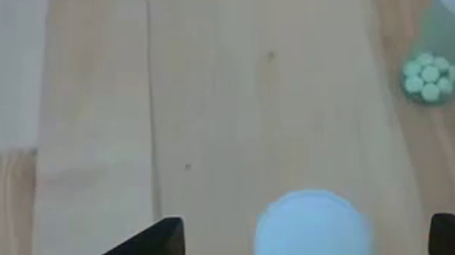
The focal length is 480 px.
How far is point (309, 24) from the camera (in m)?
0.199
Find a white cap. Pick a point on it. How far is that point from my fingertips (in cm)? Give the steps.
Where the fingertips would meet: at (305, 237), depth ~ 11.0 cm
White cap: at (312, 243), depth ~ 10.6 cm
Forward = object depth - fingertip depth = 10.6 - 11.0 = -0.4 cm
Right of the fingertips ~ 0.1 cm
Down from the fingertips ~ 0.1 cm
Distance = sqrt(forward**2 + right**2 + down**2) = sqrt((-0.4)**2 + 0.1**2 + 0.1**2) = 0.4 cm
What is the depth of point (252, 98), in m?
0.188
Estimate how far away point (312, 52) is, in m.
0.194
